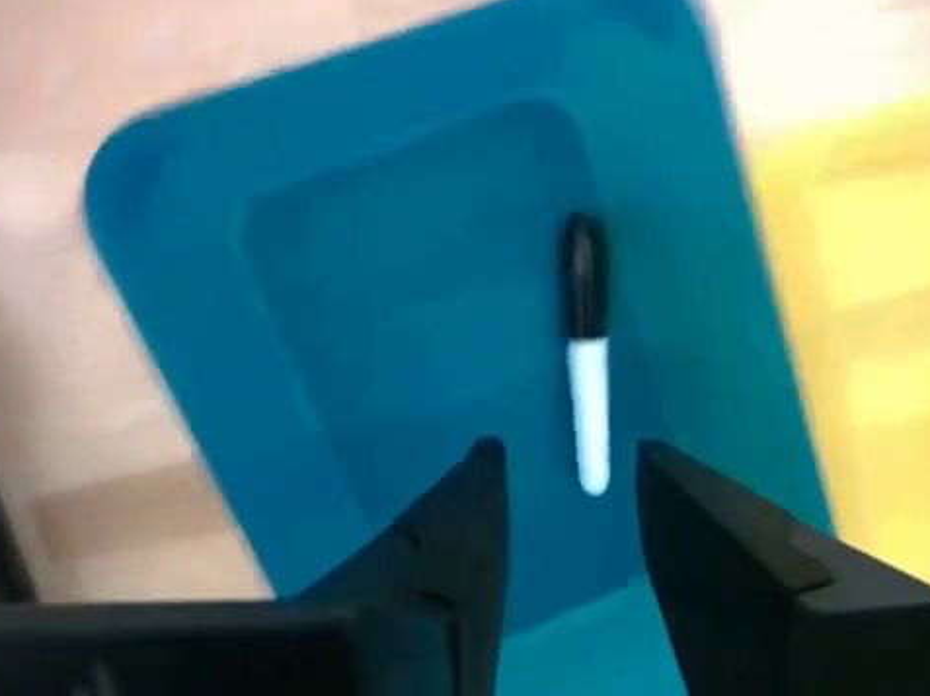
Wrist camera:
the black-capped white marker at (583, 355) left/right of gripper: Right.
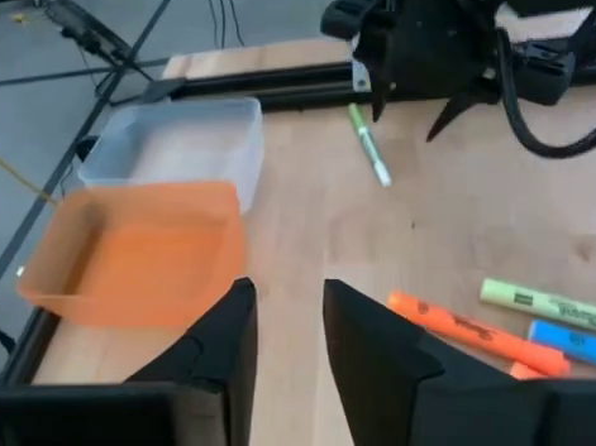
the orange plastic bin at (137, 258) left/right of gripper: Left.
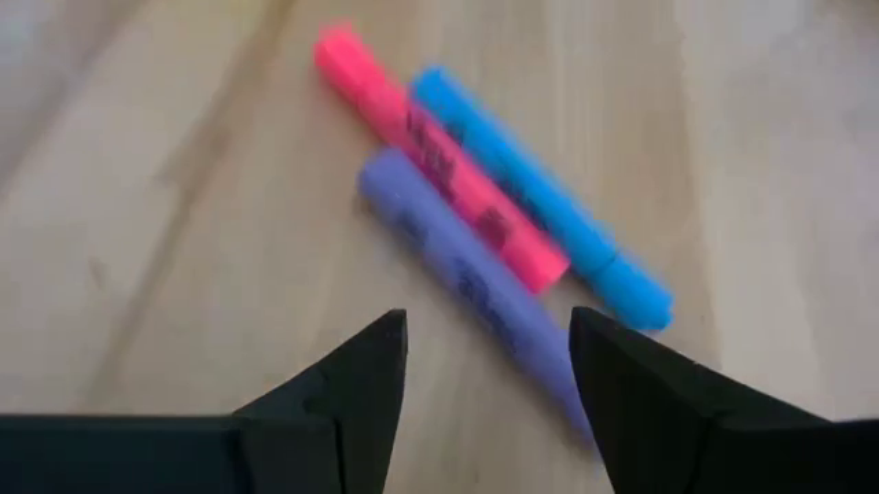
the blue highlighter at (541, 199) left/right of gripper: Right.
